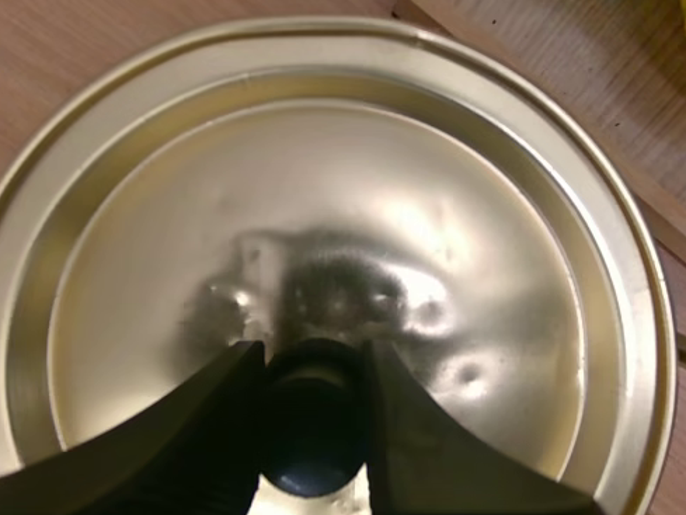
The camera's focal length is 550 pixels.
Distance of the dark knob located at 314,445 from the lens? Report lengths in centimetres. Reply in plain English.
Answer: 11.6 centimetres.
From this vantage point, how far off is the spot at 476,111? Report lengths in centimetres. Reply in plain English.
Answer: The depth is 12.8 centimetres.
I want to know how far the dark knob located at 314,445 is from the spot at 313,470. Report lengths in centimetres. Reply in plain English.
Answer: They're about 0.5 centimetres apart.
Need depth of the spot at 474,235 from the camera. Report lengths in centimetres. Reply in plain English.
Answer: 13.7 centimetres or so.
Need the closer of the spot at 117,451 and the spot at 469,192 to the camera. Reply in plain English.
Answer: It's the spot at 117,451.
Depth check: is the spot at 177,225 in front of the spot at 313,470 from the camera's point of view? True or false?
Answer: false
